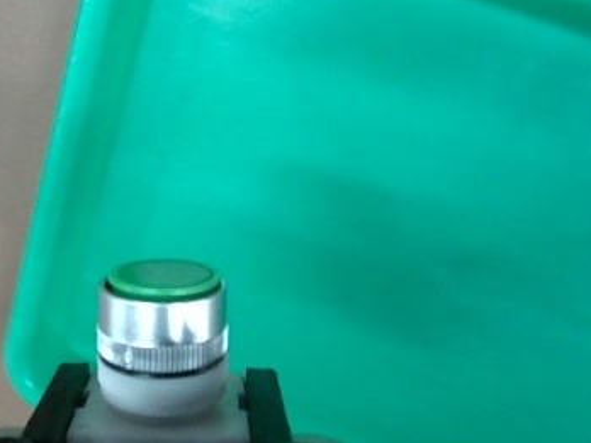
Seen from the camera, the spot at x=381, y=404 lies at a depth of 0.31 metres.
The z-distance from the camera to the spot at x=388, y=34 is 0.25 metres.
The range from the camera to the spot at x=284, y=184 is 0.28 metres.
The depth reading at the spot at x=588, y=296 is 0.29 metres.
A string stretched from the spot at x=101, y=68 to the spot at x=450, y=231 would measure 0.16 metres.
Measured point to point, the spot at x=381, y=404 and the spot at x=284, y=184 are 0.11 metres apart.
